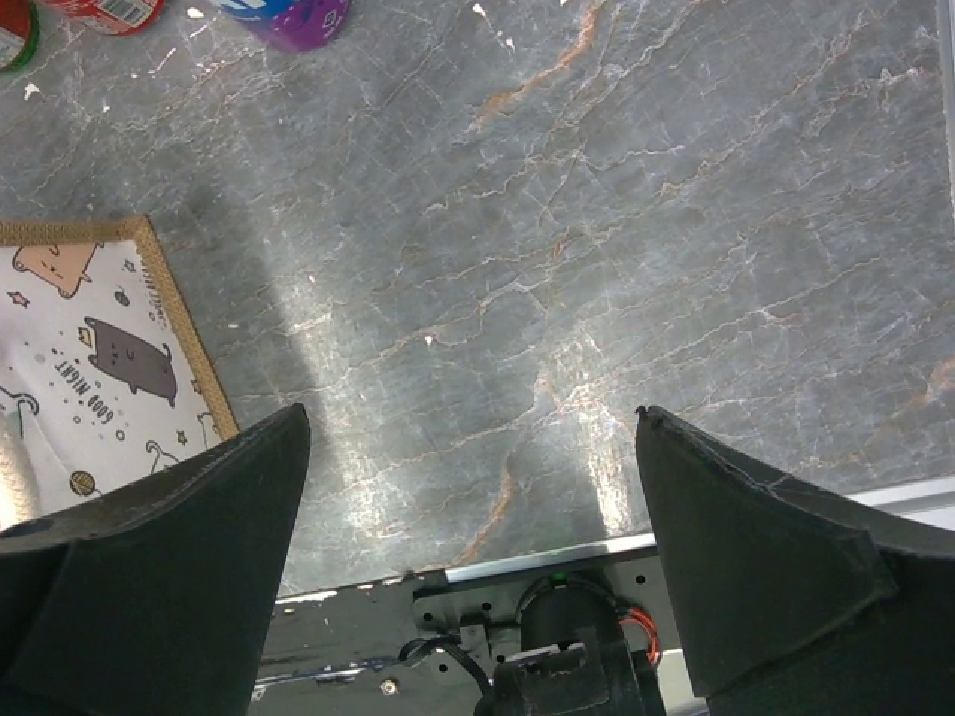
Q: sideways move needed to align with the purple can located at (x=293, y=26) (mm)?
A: left by 89
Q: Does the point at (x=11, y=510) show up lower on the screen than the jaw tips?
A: yes
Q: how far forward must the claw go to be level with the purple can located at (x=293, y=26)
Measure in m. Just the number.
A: 0.228
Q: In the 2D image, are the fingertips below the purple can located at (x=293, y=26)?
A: yes
